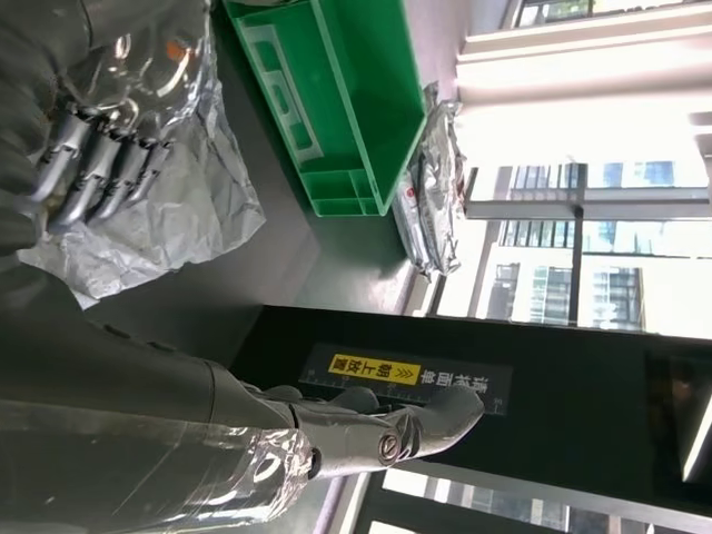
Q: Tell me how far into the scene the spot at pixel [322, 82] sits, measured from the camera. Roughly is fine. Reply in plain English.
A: The distance from the camera to the spot at pixel [322, 82] is 59 centimeters.
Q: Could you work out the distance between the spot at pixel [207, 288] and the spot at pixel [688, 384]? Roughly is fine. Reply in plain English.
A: As the crow flies, the spot at pixel [207, 288] to the spot at pixel [688, 384] is 43 centimeters.
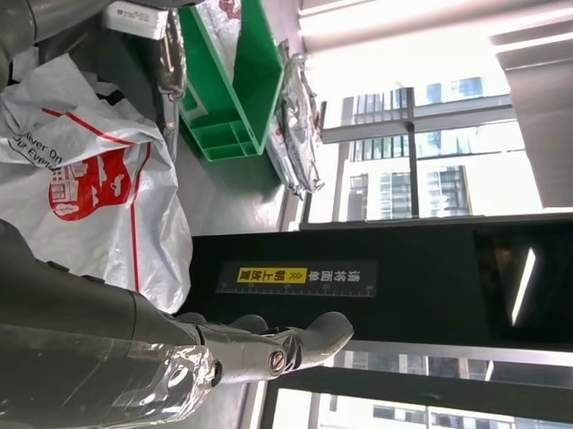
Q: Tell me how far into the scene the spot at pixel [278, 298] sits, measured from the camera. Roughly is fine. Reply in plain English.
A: The distance from the camera to the spot at pixel [278, 298] is 47 centimeters.
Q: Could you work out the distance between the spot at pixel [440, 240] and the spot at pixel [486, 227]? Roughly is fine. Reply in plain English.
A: As the crow flies, the spot at pixel [440, 240] to the spot at pixel [486, 227] is 5 centimeters.
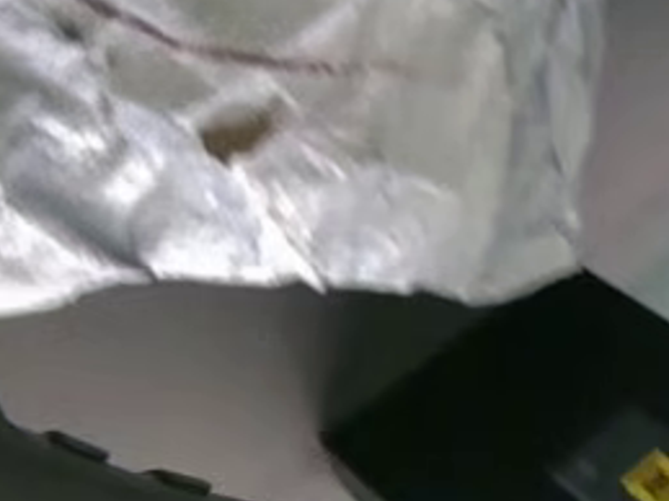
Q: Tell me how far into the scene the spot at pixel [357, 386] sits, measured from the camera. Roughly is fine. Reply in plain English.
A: The distance from the camera to the spot at pixel [357, 386] is 50 centimeters.
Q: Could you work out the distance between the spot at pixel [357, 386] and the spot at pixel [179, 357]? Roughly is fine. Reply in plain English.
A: As the crow flies, the spot at pixel [357, 386] to the spot at pixel [179, 357] is 9 centimeters.
